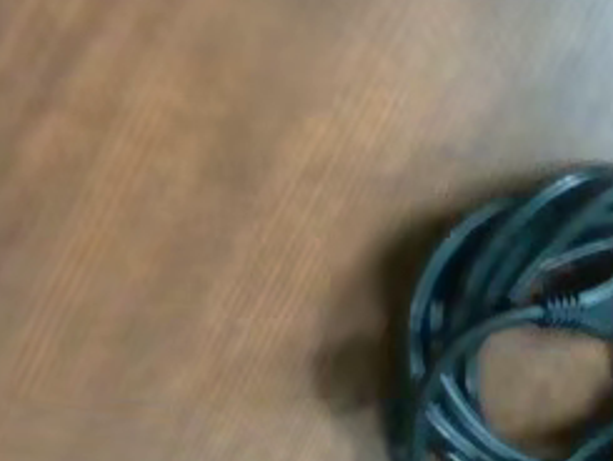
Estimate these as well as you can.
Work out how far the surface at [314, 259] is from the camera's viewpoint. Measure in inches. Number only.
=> 9.1
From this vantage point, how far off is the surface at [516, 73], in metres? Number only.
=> 0.234
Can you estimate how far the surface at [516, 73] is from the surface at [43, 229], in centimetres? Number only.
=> 14.0
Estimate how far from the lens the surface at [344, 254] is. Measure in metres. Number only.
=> 0.232
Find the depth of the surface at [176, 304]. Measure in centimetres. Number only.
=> 22.7
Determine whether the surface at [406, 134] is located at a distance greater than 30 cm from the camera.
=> no
